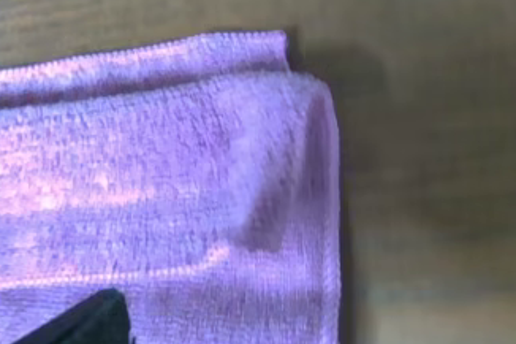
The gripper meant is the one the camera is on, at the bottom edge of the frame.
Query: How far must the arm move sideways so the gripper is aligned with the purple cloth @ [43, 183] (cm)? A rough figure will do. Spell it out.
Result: left by ten centimetres
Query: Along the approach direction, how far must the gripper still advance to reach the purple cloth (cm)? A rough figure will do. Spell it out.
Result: nine centimetres
